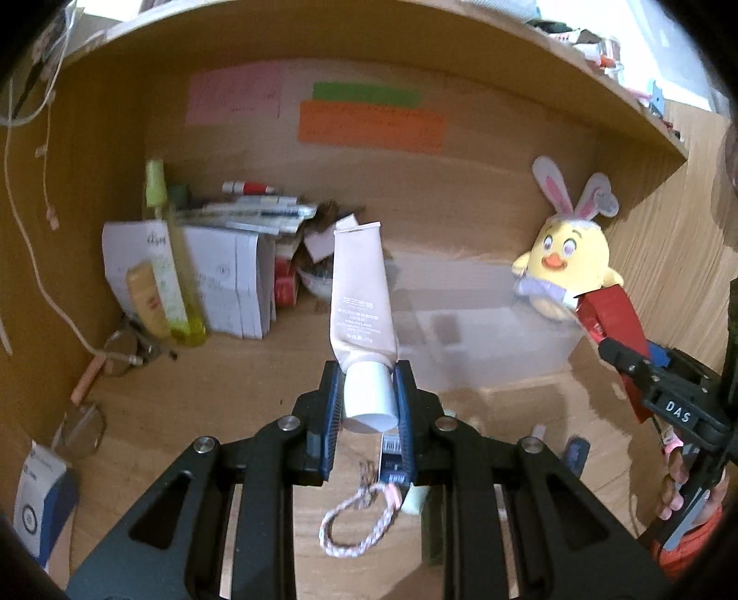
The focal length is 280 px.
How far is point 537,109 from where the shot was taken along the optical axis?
325 millimetres

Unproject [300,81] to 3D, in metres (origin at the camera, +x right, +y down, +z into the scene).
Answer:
(-0.091, -0.292, 0.293)

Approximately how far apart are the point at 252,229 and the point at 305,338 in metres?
0.143

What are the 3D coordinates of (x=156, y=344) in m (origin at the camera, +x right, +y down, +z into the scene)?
(-0.259, 0.056, 0.273)

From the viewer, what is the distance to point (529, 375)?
0.301 m

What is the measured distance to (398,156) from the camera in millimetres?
371

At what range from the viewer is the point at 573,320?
0.979 ft

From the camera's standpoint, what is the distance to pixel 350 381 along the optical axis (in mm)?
104

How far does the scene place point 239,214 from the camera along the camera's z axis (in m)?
0.287

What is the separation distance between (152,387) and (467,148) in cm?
52.2

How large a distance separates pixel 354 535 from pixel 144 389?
25.8 cm

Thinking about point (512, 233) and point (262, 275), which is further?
point (512, 233)

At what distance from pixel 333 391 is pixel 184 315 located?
26.3 cm

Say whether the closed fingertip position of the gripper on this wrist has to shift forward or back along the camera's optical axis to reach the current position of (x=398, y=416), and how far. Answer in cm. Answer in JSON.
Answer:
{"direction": "back", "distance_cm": 3.8}

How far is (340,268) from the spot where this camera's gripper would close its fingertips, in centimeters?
6.0

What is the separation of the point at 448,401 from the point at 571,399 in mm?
176

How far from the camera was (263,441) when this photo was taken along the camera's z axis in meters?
0.066

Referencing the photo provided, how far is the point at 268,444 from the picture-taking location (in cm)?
6.6

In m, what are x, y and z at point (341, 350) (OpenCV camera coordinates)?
(-0.011, 0.021, 0.117)

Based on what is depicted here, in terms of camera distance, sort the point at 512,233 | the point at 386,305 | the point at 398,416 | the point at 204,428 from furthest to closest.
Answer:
the point at 512,233 → the point at 204,428 → the point at 386,305 → the point at 398,416

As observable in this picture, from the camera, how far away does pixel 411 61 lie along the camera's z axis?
27.2cm

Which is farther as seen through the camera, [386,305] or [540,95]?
[540,95]

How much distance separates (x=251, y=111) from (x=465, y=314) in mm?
428

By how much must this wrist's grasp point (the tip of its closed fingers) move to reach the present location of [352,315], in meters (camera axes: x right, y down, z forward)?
(-0.007, -0.027, 0.002)

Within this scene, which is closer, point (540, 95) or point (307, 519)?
point (307, 519)

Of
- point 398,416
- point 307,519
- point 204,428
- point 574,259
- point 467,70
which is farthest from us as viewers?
point 574,259

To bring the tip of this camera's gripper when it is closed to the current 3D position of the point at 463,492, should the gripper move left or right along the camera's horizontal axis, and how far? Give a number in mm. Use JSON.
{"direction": "right", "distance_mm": 21}
